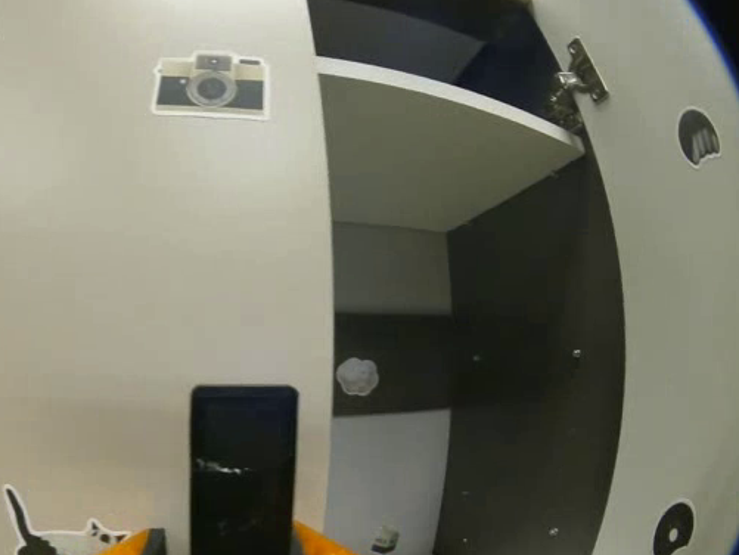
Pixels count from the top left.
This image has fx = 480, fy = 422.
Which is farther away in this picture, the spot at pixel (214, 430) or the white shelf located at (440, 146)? The white shelf located at (440, 146).
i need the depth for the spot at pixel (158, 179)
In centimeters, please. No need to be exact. 16cm.
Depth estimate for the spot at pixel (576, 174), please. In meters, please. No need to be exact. 0.37m.
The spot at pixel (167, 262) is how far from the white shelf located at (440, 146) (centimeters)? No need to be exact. 29cm.
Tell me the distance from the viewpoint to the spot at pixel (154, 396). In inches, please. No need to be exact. 5in.
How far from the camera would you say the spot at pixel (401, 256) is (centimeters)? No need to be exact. 57cm.
